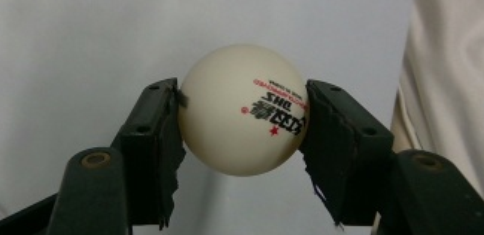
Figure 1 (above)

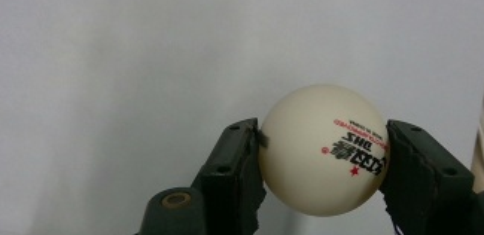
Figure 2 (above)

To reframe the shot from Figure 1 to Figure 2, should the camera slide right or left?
Left.
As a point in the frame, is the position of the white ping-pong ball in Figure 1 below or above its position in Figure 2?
Above.
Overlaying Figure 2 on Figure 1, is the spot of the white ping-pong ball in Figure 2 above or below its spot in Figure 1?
Below.
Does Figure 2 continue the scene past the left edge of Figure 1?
Yes.
